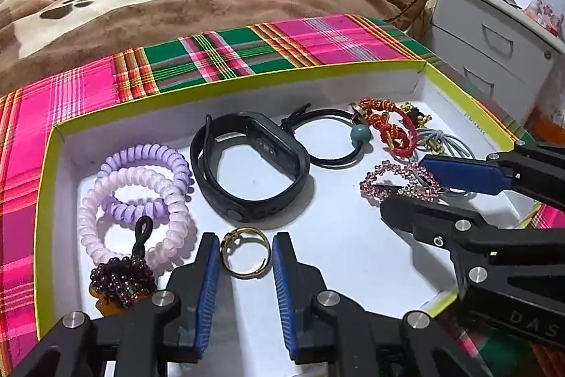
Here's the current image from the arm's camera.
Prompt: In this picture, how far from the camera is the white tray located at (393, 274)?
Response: 4.9 in

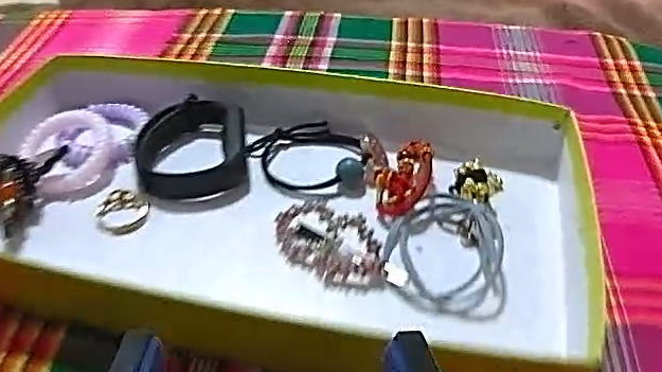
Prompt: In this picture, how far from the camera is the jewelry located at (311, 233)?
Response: 10.6 in

